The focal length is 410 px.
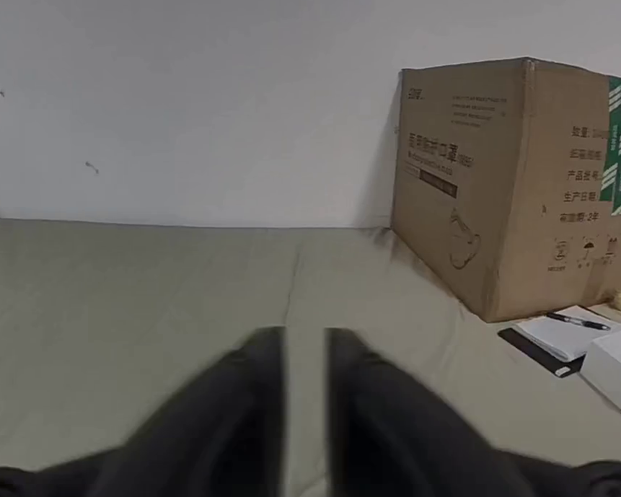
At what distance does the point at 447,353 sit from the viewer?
0.650 m

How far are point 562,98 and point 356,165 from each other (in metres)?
0.670

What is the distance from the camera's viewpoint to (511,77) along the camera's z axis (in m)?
0.626

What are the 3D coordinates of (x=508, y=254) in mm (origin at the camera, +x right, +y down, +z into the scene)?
(360, 24, 702)

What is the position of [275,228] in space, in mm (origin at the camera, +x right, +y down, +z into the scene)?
(-103, -58, 1202)

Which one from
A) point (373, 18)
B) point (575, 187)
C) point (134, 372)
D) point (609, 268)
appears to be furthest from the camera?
point (373, 18)

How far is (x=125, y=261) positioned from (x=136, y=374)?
42.4 cm

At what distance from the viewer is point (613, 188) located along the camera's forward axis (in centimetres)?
68.8

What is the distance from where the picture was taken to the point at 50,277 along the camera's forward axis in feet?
2.512

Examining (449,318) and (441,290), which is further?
(441,290)

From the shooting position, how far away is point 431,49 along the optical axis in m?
1.096

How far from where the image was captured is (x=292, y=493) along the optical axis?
0.392 m

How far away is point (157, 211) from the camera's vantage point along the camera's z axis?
3.804 feet

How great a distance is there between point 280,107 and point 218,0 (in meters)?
0.357

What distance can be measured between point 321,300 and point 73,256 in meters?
0.587

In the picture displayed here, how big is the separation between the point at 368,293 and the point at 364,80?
632mm

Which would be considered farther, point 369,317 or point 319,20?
point 319,20

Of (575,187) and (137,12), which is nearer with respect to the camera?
(575,187)

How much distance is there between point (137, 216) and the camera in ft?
3.795

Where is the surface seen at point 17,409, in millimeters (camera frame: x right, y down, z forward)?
(-368, 229, 425)

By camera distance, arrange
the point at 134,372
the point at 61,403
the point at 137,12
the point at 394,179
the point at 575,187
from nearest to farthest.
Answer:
the point at 61,403 < the point at 134,372 < the point at 575,187 < the point at 137,12 < the point at 394,179

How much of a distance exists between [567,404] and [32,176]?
1.410m

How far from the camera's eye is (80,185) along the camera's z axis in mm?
1098
